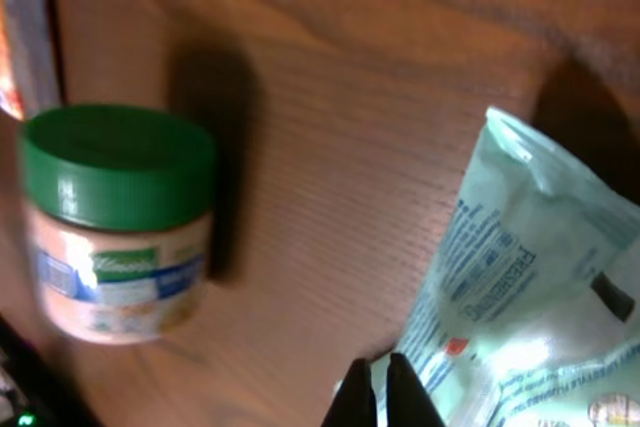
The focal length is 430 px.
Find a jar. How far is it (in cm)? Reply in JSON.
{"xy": [117, 158], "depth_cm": 14.6}
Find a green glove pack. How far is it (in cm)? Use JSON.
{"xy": [589, 341], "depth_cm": 10.9}
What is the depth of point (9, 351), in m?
0.491
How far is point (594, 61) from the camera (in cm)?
9.9
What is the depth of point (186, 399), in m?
0.282
